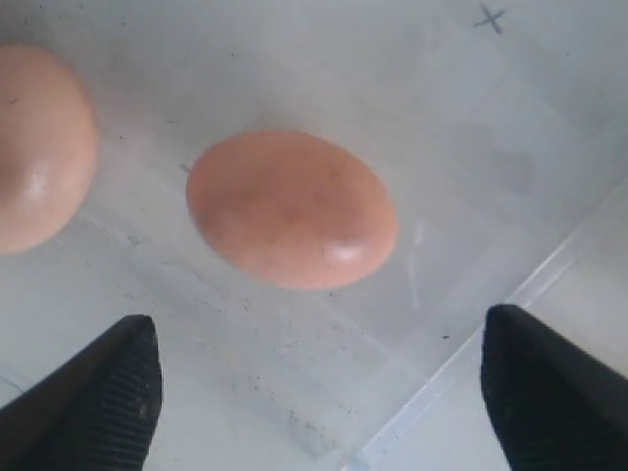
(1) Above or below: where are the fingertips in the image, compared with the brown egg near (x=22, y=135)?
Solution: below
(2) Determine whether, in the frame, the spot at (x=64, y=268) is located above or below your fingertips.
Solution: above
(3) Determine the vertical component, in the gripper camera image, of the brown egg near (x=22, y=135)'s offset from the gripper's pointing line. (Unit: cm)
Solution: up 3.7 cm
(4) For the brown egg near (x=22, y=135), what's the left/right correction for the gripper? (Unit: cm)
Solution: left 7.4 cm
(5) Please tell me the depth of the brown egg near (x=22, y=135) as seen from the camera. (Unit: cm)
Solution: 14.3 cm
